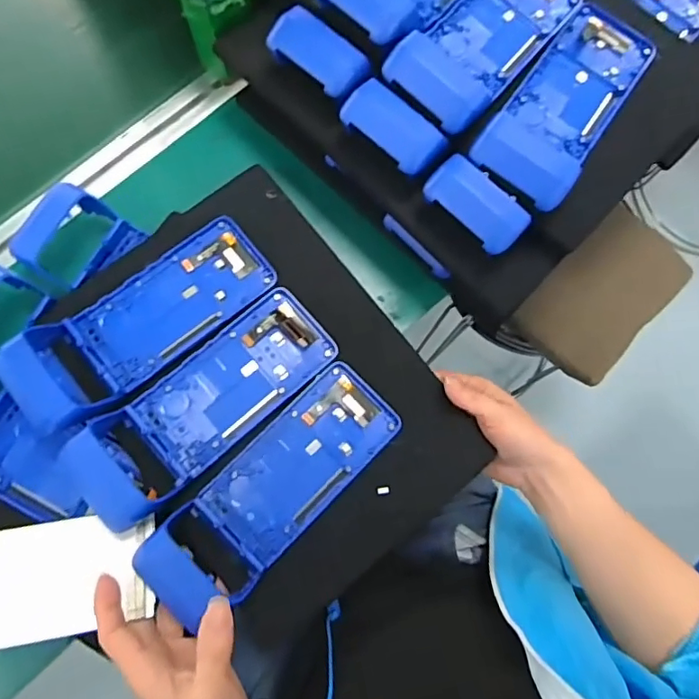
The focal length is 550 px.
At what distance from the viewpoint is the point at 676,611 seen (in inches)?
16.85

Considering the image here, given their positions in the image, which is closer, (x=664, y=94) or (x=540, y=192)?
(x=540, y=192)

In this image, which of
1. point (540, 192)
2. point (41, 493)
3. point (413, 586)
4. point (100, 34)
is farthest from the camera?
point (100, 34)

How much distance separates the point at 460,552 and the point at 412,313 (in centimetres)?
24.9

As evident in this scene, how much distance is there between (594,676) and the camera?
0.308 meters

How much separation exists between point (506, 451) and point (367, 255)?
0.747 ft

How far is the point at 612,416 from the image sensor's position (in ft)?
5.384

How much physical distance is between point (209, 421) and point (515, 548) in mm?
323

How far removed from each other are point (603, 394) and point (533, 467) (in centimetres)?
130.3

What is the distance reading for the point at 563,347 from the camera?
0.745 meters

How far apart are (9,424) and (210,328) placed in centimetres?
19.4

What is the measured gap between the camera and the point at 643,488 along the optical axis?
1.588 meters

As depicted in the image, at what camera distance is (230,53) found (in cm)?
48.3

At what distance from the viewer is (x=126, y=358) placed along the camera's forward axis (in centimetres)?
46.7

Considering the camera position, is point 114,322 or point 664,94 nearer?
point 114,322

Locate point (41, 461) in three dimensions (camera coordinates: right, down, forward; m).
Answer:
(-0.263, 0.096, 0.469)

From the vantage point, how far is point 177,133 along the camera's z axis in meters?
0.553

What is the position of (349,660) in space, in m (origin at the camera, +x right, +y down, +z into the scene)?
(0.000, 0.288, 0.508)

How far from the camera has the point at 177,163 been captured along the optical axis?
1.792 feet

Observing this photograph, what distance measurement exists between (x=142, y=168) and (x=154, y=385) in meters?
0.226

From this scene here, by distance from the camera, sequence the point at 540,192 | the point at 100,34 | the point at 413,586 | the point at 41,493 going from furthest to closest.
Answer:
the point at 100,34 > the point at 413,586 > the point at 41,493 > the point at 540,192

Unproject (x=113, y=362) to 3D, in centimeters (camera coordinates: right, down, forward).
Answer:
(-20.0, 1.1, 46.5)

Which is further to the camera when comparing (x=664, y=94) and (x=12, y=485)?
(x=664, y=94)
